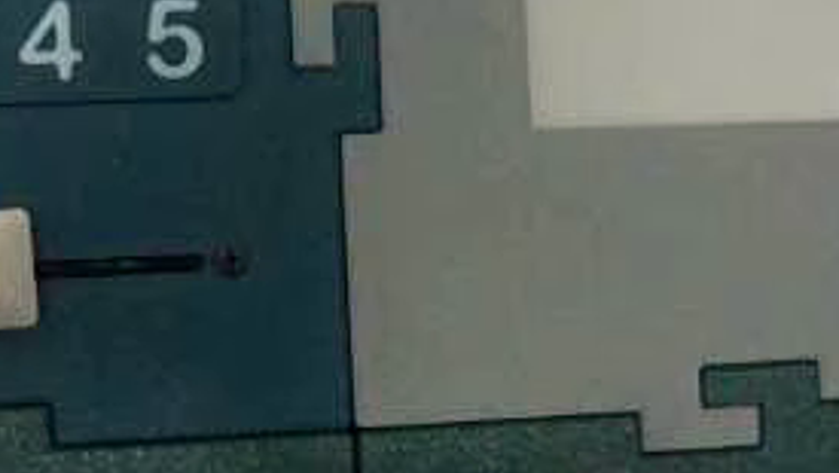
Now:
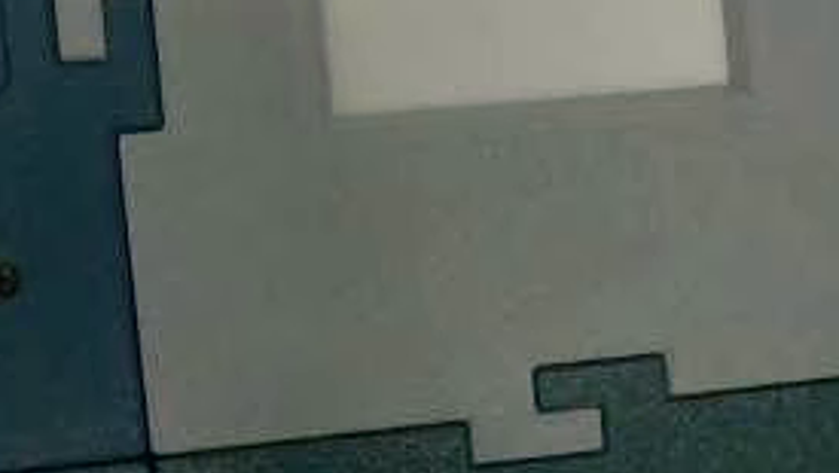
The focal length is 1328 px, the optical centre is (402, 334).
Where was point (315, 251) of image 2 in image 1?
[511, 250]
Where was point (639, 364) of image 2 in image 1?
[795, 368]
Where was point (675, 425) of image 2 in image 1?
[826, 426]
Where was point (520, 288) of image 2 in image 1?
[691, 293]
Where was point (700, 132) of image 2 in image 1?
out of view
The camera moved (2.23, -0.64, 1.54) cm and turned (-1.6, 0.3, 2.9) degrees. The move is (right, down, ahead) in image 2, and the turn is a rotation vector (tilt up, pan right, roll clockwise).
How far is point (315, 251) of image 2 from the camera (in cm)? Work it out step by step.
Same point in image 1: (511, 250)
Lens distortion: small
With the camera's turn undone = (511, 250) rotated by (1.6, -0.3, -2.9) degrees = (499, 208)
Disparity in x = 499 - 315 = 184 px
Pixels from centre = 499 - 402 = 97 px
Depth = (focal length * move right - pixels from centre * move ahead) / disparity = (1328 * 2.23 - 97 * 1.54) / 184 = (2961.44 - 149.38) / 184 = 2812.06 / 184 = 15.3 cm
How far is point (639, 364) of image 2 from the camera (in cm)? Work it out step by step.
Same point in image 1: (795, 368)
Lens distortion: small
With the camera's turn undone = (795, 368) rotated by (1.6, -0.3, -2.9) degrees = (788, 311)
Disparity in x = 788 - 639 = 149 px
Pixels from centre = 788 - 402 = 386 px
Depth = (focal length * move right - pixels from centre * move ahead) / disparity = (1328 * 2.23 - 386 * 1.54) / 149 = (2961.44 - 594.44) / 149 = 2367 / 149 = 15.9 cm
